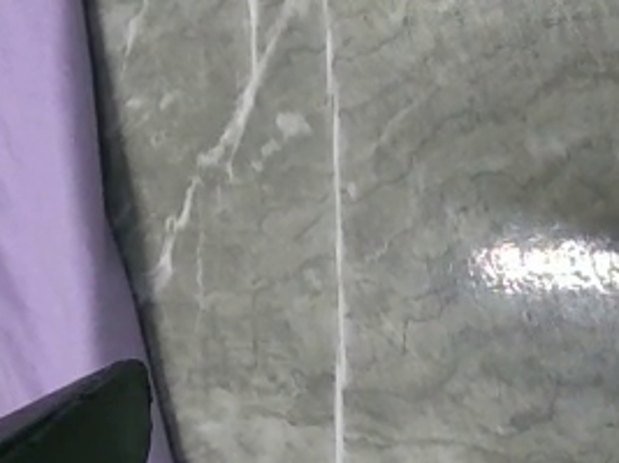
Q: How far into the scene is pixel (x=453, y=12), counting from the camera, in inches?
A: 6 in
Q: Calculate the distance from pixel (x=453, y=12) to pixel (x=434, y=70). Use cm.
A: 1 cm
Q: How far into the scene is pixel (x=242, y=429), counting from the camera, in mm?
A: 239 mm
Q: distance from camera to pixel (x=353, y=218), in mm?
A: 184 mm
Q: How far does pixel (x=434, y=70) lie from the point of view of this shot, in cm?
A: 16 cm
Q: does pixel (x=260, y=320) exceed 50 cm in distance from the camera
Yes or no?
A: no
